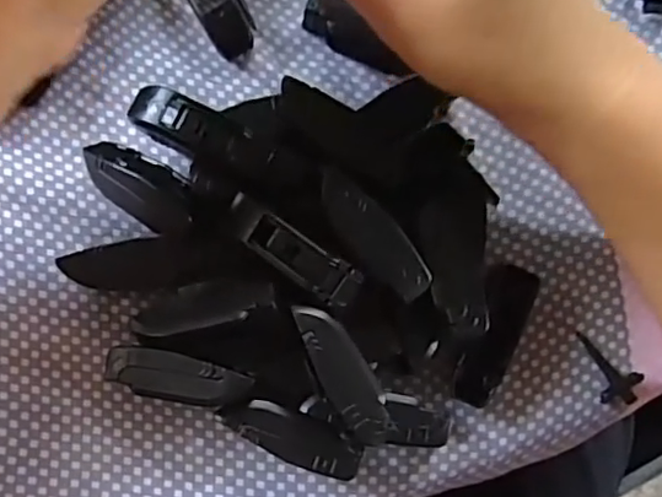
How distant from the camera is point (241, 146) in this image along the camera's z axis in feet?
0.808

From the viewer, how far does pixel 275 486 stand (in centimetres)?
25.2

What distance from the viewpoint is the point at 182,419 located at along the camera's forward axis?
0.254 meters

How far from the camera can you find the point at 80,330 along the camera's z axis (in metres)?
0.255

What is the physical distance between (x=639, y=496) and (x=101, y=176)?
107.6 cm

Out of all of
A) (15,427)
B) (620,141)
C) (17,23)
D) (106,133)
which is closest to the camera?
(17,23)

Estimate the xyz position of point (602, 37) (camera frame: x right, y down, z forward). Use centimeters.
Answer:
(7.5, -5.8, 21.1)

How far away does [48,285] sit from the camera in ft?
0.842

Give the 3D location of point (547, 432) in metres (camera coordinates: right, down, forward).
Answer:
(0.084, 0.073, 0.273)

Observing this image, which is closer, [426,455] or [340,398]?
[340,398]

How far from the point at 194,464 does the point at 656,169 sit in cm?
18.5

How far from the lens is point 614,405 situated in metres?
0.277

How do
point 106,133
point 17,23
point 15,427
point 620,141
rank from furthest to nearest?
point 106,133
point 15,427
point 620,141
point 17,23

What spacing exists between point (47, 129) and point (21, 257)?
0.052 m

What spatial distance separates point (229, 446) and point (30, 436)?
0.075 m

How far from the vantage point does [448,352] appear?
27.1 cm

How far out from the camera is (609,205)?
0.782 feet

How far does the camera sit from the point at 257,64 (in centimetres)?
28.5

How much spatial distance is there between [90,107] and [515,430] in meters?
0.210

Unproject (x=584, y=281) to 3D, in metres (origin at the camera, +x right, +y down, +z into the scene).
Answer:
(0.100, 0.015, 0.287)

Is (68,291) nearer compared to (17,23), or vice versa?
(17,23)

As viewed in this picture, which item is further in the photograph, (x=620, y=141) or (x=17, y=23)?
(x=620, y=141)

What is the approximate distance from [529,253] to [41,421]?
0.203 meters
